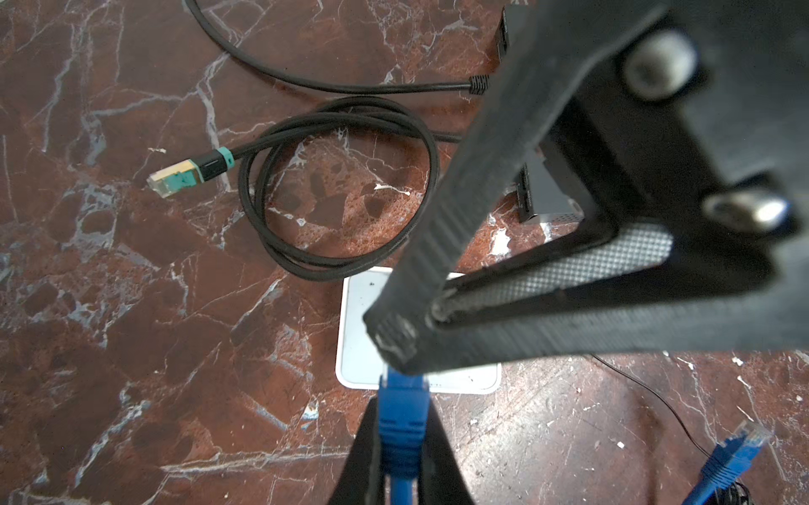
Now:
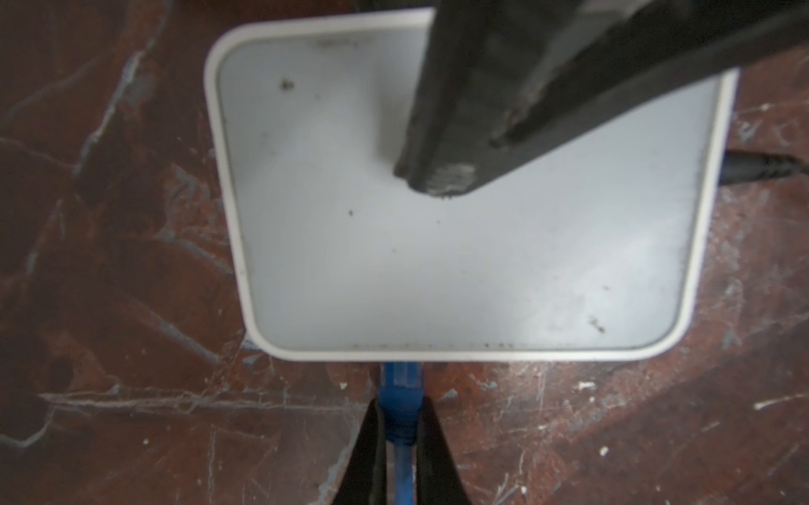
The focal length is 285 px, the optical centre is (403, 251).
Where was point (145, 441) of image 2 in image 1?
[226, 495]
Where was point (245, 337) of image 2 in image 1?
[304, 411]
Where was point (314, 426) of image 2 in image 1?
[337, 467]
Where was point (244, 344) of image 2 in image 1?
[303, 415]
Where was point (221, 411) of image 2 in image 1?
[282, 463]
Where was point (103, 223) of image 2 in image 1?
[240, 353]
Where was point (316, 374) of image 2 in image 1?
[341, 431]
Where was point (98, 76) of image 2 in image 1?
[257, 288]
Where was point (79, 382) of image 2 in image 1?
[193, 454]
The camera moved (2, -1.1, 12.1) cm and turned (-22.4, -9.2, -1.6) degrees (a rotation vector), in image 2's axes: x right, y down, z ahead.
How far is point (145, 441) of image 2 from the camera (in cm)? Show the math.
Same point in image 1: (226, 495)
Lens distortion: small, but non-square pixels can throw off triangulation
Estimated depth: about 10.9 cm
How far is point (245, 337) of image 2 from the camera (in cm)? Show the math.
Same point in image 1: (304, 411)
Lens distortion: small, but non-square pixels can throw off triangulation
Estimated depth: about 9.7 cm
